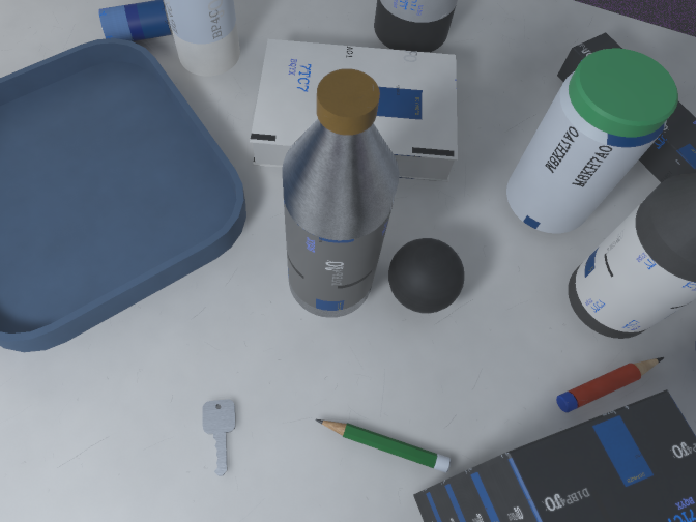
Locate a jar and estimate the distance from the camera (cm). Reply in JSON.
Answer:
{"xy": [590, 138], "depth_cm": 38.9}

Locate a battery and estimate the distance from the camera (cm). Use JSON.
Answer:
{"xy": [136, 21], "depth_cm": 53.9}

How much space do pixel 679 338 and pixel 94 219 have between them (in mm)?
478

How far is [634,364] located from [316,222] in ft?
0.908

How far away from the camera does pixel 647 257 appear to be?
0.373 m

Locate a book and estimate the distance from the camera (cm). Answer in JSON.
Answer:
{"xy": [402, 106], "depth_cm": 50.7}

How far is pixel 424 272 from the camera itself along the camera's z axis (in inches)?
16.30

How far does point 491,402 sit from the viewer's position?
17.00 inches

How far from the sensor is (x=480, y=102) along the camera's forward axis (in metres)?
0.558

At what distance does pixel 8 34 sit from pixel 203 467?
46.6 cm

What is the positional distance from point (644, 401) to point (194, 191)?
377mm

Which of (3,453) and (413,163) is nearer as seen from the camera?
(3,453)

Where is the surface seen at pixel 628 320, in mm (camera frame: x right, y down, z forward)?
(202, 43, 430)

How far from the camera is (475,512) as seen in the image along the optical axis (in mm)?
274

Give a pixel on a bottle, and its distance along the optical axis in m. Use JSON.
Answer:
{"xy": [338, 197], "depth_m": 0.309}

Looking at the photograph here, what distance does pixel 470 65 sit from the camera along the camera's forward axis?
57.8 centimetres

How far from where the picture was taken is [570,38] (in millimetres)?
602

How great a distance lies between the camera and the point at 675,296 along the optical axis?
0.386 metres

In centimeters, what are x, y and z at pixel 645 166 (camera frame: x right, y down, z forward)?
(26.6, -8.5, 53.5)

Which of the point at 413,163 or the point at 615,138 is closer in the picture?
the point at 615,138
